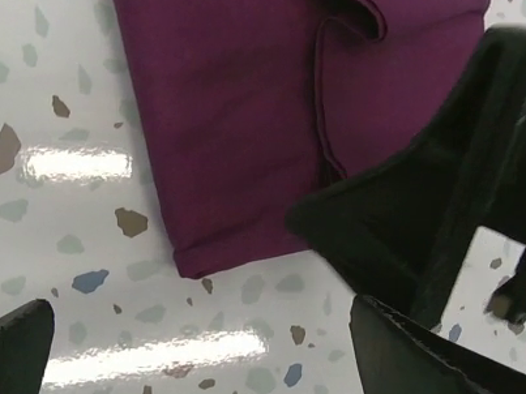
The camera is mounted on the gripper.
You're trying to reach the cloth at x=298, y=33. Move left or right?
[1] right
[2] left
[1]
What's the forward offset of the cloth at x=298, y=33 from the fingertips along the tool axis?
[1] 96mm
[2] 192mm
[2]
